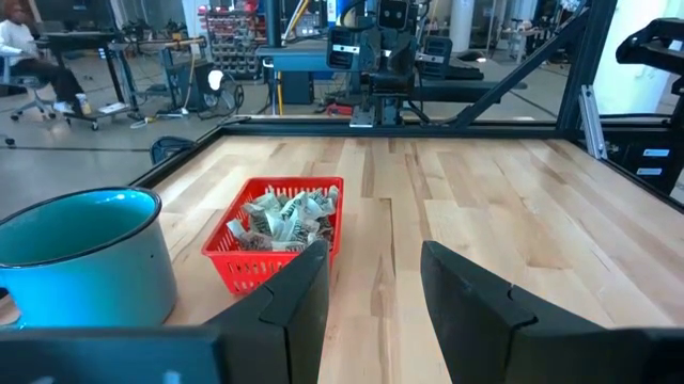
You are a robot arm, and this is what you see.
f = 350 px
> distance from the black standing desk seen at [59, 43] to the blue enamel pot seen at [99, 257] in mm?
3705 mm
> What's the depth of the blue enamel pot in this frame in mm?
230 mm
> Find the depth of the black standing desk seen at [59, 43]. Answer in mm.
2875 mm
